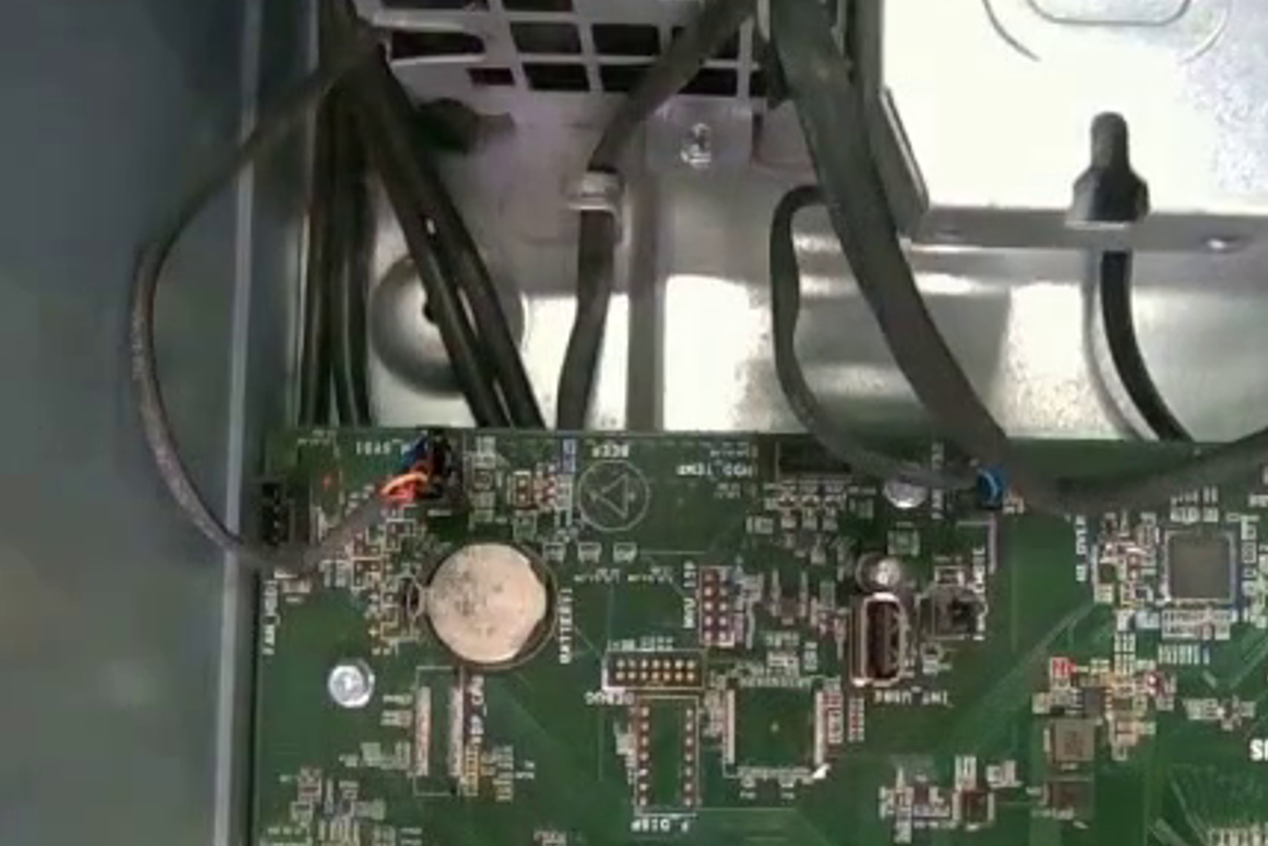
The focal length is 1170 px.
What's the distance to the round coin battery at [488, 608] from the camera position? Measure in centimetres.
I'd estimate 19.6 cm.
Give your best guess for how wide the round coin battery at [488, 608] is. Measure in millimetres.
That'd be about 21 mm.
